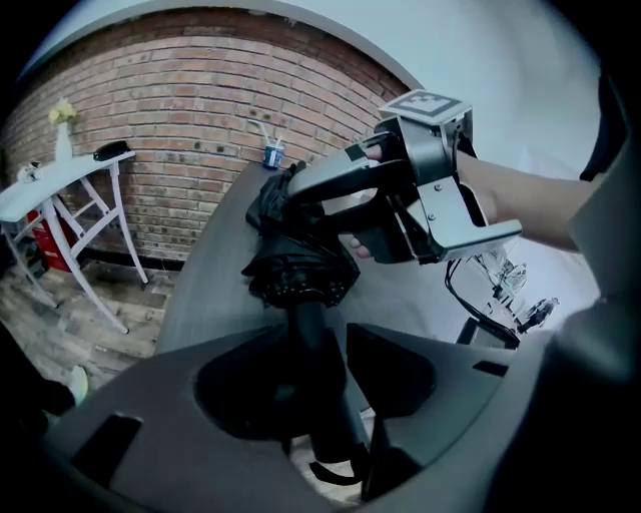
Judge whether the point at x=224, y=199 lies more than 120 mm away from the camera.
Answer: Yes.
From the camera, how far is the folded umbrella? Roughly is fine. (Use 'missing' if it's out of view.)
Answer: About 112 mm.
